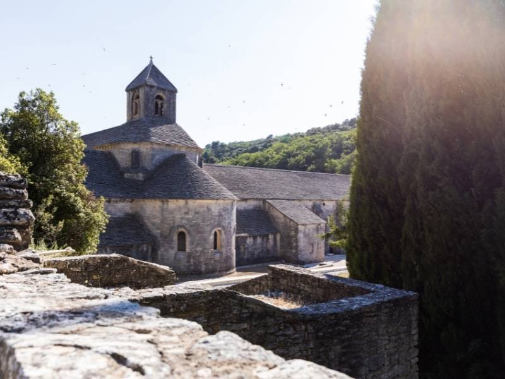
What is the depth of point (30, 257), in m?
5.973
